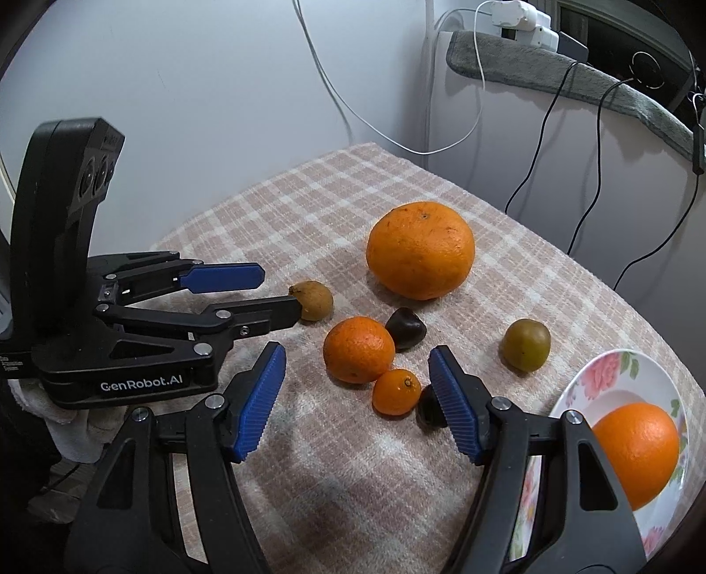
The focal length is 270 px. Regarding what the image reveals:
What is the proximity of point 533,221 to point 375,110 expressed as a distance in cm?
32.1

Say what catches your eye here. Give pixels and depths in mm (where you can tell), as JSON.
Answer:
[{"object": "dark chestnut-like fruit", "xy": [406, 329], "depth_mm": 157}, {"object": "floral plate", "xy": [618, 375]}, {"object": "greenish fruit", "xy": [524, 345], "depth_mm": 134}, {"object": "small mandarin", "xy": [396, 392], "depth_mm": 125}, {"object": "orange", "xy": [637, 450]}, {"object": "medium mandarin", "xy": [358, 349], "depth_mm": 134}]

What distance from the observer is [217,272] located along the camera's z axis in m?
0.157

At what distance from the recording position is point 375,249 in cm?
17.2

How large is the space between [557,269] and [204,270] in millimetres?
280

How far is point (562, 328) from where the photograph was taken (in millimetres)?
160

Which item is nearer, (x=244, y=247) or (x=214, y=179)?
(x=244, y=247)

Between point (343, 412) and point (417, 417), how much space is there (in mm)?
42

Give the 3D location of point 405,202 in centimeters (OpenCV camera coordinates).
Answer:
(5.1, -7.7, 26.5)

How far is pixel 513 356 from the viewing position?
0.141 m

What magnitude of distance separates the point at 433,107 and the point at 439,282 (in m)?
0.418

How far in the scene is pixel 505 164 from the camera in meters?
0.374

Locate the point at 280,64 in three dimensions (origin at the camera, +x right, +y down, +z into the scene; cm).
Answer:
(-8.7, -24.9, 23.4)

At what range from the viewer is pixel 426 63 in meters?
0.351

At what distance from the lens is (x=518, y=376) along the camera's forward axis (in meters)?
0.144

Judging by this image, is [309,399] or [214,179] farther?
[214,179]

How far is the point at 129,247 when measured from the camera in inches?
9.30

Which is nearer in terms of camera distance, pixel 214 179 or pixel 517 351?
pixel 517 351
